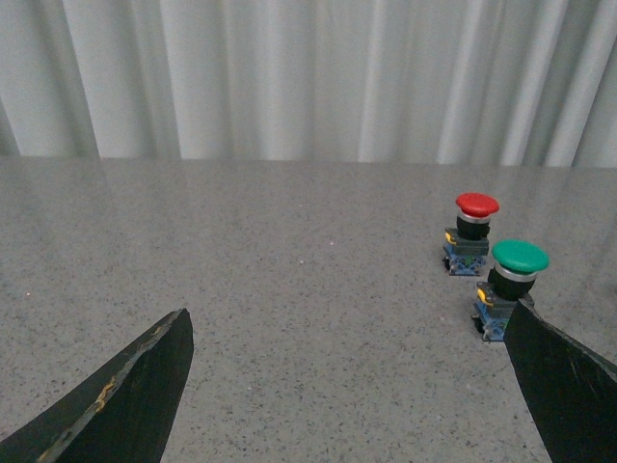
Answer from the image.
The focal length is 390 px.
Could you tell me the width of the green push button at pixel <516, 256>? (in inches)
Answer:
About 1.4 inches, judging by the image.
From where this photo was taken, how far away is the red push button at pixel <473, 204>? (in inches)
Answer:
That's 13.8 inches.
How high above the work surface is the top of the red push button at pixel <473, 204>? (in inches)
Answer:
Its top is 3.0 inches up.
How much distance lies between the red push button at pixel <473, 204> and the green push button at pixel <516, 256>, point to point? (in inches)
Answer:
I get 3.3 inches.
